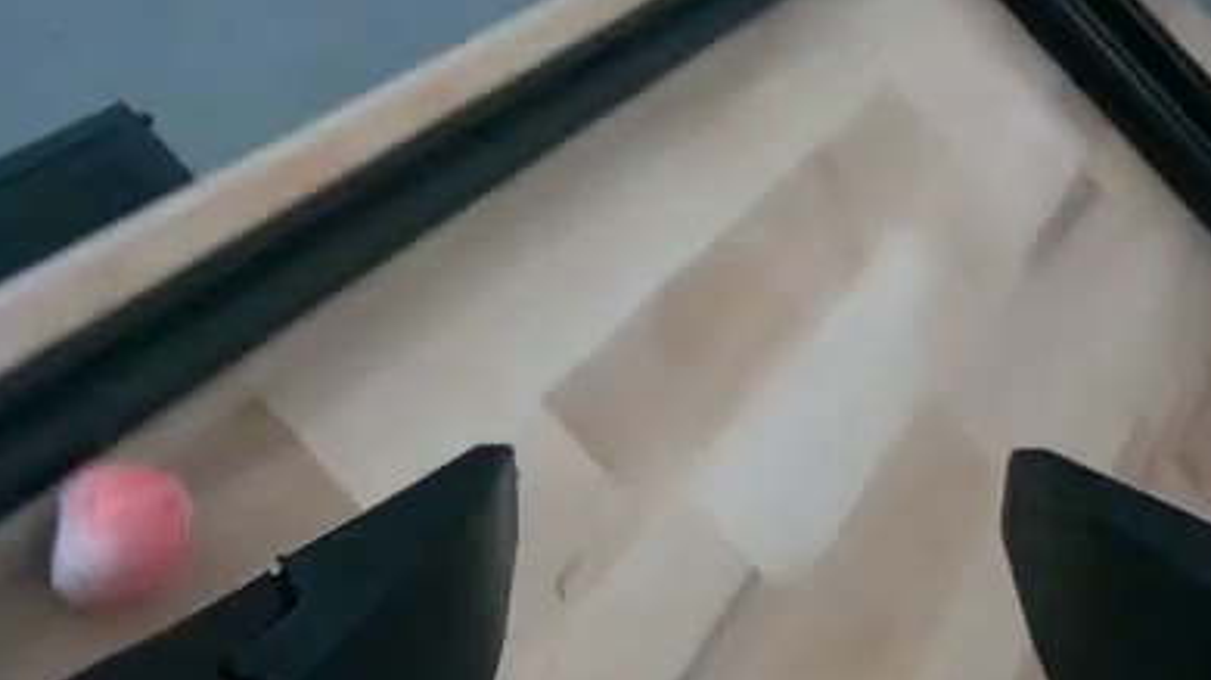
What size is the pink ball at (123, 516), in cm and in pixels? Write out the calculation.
Actual span ~ 2.6 cm
Edges: (117, 603), (127, 464)
Apparent span = sqrt((127 - 117)**2 + (603 - 464)**2) = 139 px
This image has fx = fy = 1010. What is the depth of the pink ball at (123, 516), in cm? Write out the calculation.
Depth = focal length * actual span / apparent span = 1010 * 2.6 / 139 = 18.9 cm
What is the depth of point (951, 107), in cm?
42.0
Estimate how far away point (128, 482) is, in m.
0.19
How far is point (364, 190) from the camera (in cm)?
24.5
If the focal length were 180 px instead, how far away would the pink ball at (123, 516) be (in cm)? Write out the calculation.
Depth = focal length * actual span / apparent span = 180 * 2.6 / 139 = 3.4 cm
